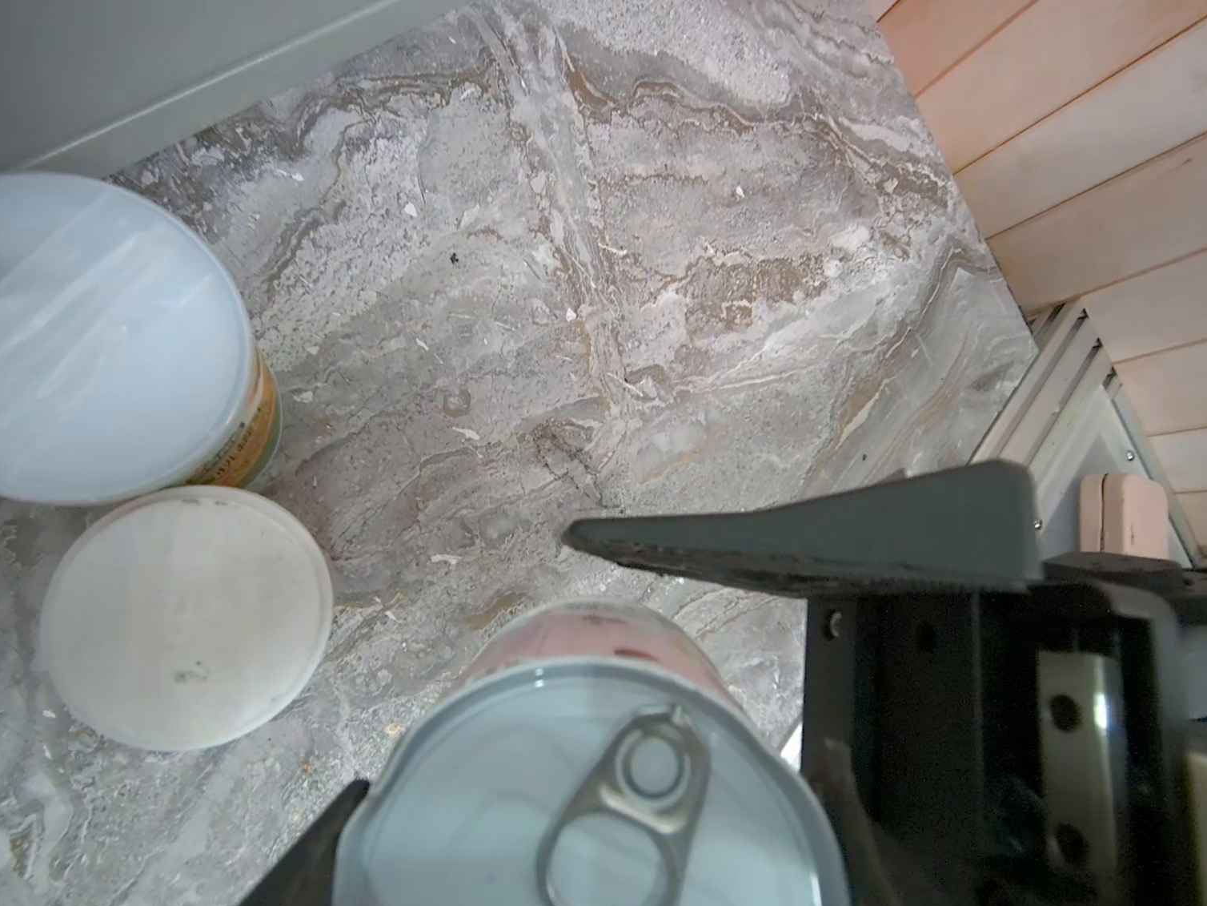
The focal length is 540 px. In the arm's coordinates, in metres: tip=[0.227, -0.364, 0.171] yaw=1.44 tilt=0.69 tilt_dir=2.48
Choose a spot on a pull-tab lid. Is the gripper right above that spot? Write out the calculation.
Pull-tab lid: pixel (479, 832)
Spot straight below the gripper: (579, 808)
Gap right in the image ~ -0.020 m
Gap up in the image ~ 0.004 m
Image right, in the arm's axes = (cos(yaw), sin(yaw)) = (cos(1.44), sin(1.44)) = (0.130, 0.991)
Image up, in the arm's axes = (-sin(yaw), cos(yaw)) = (-0.991, 0.130)
Move = gap right * image right + gap up * image up = -0.020 * (0.130, 0.991) + 0.004 * (-0.991, 0.130) = (-0.007, -0.019) m
Goal = tip + move = (0.227, -0.364) + (-0.007, -0.019) = (0.220, -0.383) m
Distance to move = sqrt((-0.007)**2 + (-0.019)**2) = 0.02025 m
Lined up (within 0.02 m)? 0.02025 >= 0.02, so no
